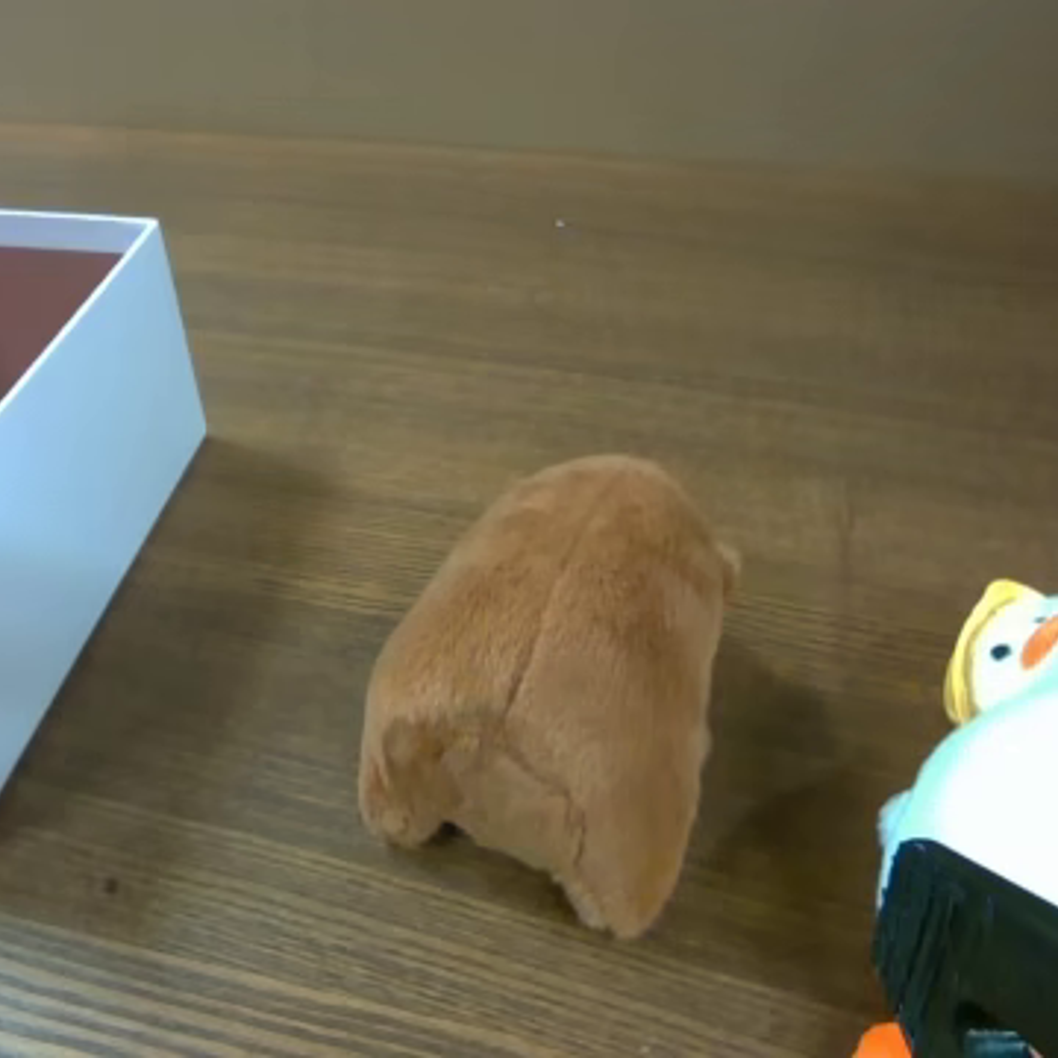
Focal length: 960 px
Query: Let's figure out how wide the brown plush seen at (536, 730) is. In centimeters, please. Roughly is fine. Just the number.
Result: 7
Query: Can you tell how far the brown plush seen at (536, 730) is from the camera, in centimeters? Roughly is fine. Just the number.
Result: 20
